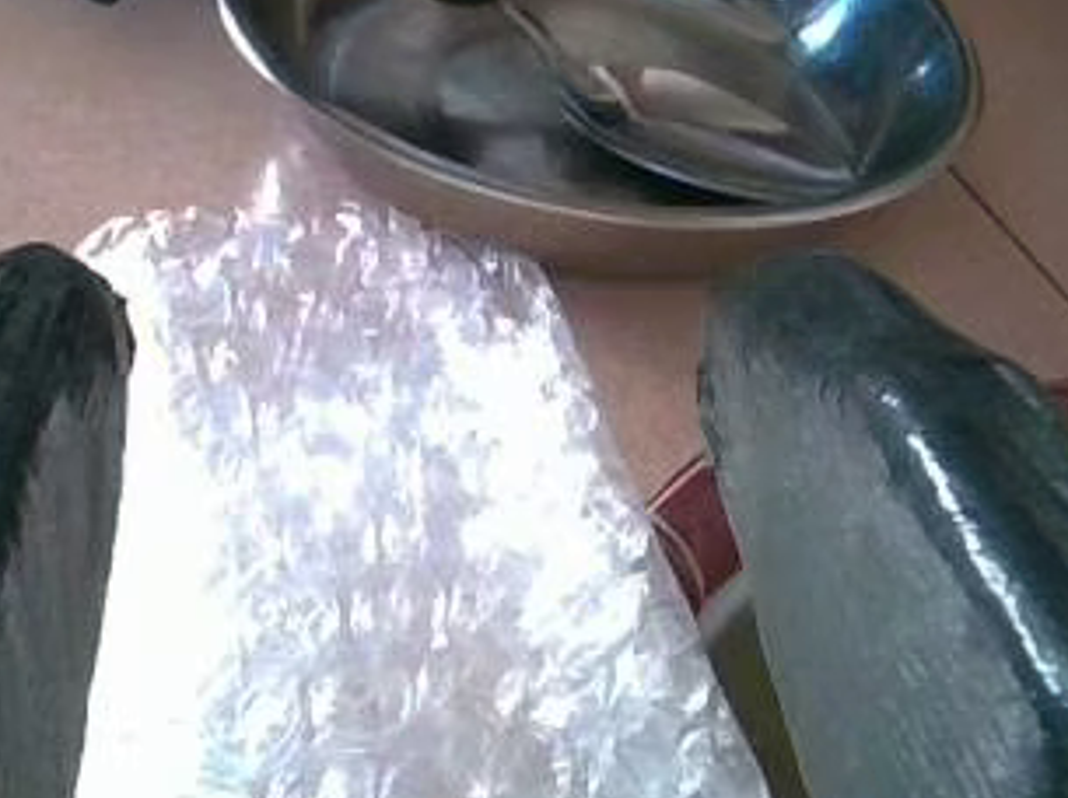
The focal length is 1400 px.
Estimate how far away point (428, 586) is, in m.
0.17
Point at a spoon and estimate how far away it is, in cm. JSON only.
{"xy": [681, 124], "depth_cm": 32.0}
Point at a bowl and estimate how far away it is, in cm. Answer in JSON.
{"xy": [428, 96], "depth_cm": 32.8}
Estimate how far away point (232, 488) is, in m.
0.18
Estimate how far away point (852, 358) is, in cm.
8.0
